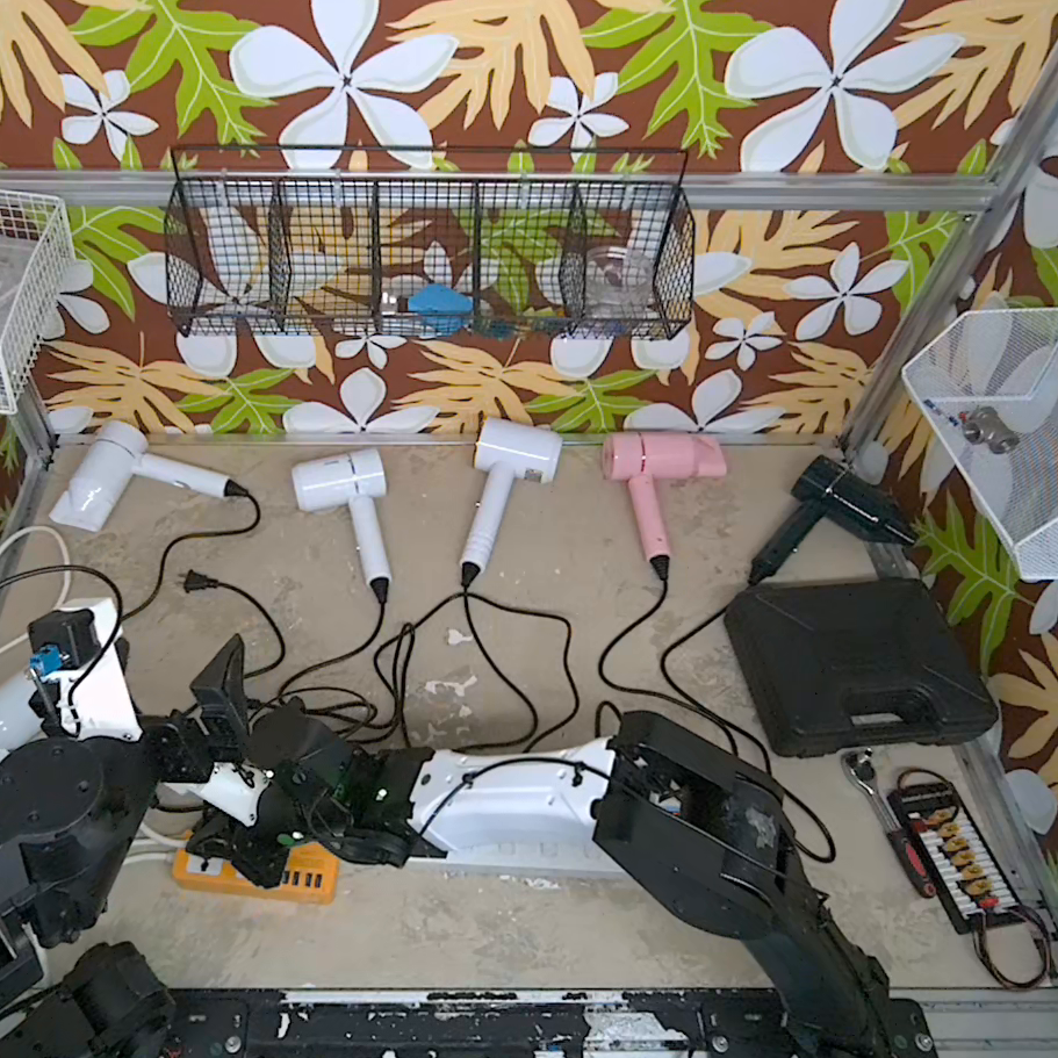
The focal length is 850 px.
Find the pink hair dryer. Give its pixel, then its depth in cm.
(638, 459), 113.5 cm
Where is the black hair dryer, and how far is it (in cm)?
(835, 490), 110.9 cm
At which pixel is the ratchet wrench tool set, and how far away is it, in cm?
(949, 859), 84.9 cm
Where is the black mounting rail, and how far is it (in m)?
(203, 1041), 0.756 m
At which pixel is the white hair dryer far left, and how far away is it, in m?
(115, 454), 1.146 m
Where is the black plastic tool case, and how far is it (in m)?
(828, 668), 0.935 m
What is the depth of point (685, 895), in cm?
50.8
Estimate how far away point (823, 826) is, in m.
0.881
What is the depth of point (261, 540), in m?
1.123
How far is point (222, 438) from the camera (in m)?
1.286
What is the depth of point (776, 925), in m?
0.520
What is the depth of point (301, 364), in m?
1.185
